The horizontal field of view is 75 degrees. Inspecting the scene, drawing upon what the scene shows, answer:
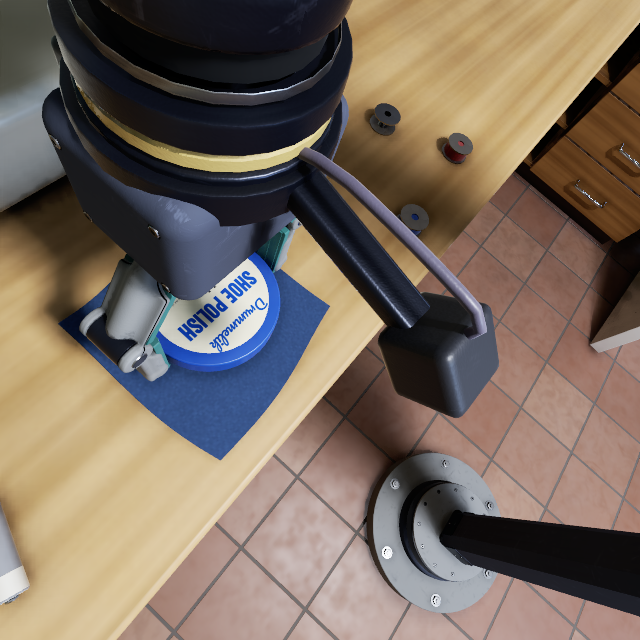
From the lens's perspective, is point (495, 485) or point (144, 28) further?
point (495, 485)

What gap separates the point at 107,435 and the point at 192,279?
0.145 metres

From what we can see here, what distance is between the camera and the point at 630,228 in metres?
1.465

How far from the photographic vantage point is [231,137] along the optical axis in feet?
0.272

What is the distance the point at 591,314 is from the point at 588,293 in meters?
0.084

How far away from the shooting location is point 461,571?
95.7 centimetres

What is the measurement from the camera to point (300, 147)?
0.098 m

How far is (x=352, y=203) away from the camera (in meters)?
0.316

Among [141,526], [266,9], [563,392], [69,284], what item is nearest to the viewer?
[266,9]

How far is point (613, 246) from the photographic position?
164.2 centimetres

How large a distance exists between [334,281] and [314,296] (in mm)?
20

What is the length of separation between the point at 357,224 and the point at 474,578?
46.53 inches

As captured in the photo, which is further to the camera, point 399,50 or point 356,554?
point 356,554

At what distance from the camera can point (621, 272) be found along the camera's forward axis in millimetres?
1600

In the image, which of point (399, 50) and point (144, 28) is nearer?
point (144, 28)

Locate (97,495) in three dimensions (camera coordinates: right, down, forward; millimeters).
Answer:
(-112, 88, 210)

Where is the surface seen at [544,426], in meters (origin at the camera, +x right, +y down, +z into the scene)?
(0.685, 0.325, 1.275)

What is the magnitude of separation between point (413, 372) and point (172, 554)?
17.5cm

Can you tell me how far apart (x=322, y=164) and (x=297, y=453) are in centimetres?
104.3

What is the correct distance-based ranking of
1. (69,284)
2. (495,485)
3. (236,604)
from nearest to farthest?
(69,284) < (236,604) < (495,485)

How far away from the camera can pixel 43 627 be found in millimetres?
188

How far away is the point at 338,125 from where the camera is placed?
0.112 meters

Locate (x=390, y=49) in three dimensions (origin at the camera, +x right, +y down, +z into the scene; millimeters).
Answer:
(66, -254, 392)
